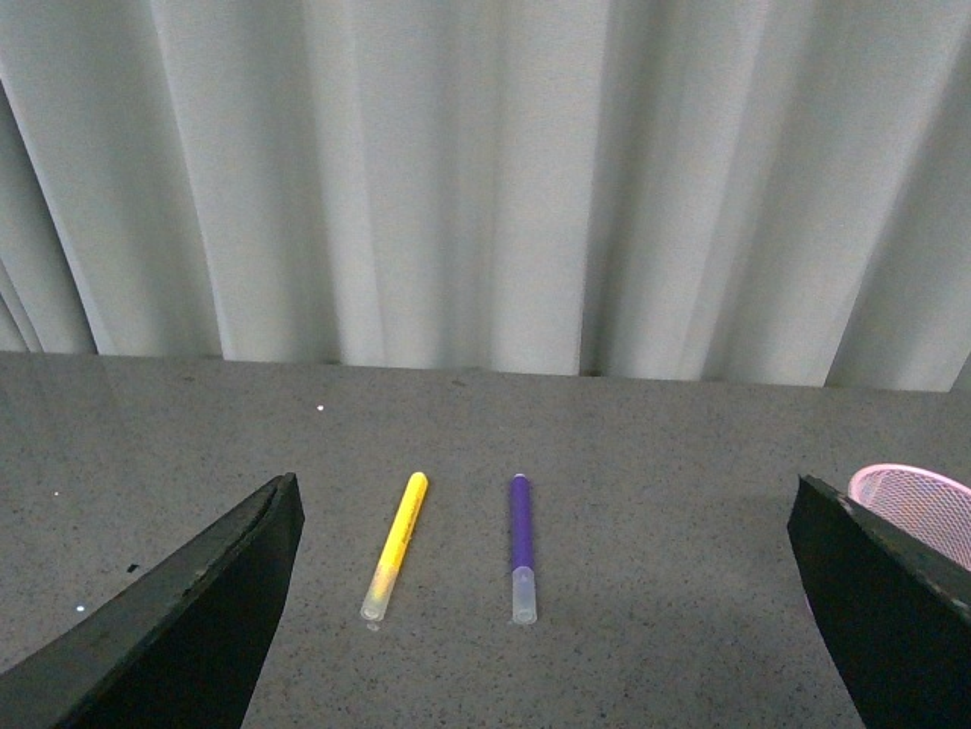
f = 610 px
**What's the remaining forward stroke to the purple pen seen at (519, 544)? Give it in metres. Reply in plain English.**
The gripper's remaining advance to be level with the purple pen seen at (519, 544) is 0.242 metres.

